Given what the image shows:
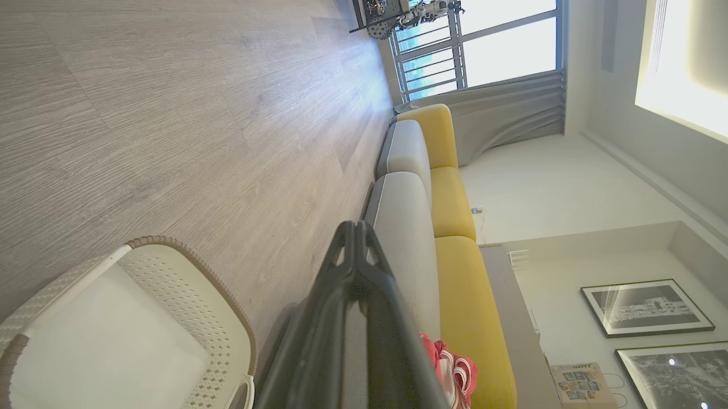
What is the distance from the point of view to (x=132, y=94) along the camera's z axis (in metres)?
0.493

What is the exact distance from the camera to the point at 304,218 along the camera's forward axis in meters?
1.000

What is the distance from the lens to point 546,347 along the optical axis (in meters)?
1.776

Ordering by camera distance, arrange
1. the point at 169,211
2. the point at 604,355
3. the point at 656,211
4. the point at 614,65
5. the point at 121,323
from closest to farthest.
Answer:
the point at 121,323 → the point at 169,211 → the point at 604,355 → the point at 656,211 → the point at 614,65

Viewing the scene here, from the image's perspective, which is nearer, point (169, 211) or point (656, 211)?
point (169, 211)

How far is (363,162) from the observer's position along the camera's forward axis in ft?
6.117

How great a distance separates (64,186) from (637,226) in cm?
307.4

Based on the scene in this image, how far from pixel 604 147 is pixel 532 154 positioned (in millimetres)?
721

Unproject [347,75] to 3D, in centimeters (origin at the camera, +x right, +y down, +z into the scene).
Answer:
(-9.2, -80.3, 186.2)

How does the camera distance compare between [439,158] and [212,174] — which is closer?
[212,174]

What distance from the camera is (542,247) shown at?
2.260 m

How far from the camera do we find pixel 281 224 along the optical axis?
2.830ft

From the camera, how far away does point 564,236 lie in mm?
2185

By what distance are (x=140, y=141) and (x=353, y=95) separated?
62.06 inches

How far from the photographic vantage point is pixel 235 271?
0.652 m

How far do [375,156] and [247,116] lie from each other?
1.491 meters

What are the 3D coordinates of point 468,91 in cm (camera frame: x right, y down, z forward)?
(135.1, -130.7, 349.8)

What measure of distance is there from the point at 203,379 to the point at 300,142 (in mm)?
807

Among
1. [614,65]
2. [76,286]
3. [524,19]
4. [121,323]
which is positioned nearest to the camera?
[76,286]

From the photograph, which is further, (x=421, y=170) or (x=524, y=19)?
(x=524, y=19)

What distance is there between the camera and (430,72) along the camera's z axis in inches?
143.54

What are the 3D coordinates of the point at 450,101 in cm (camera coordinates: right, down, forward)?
(113.6, -120.2, 355.8)

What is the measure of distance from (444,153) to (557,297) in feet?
5.458
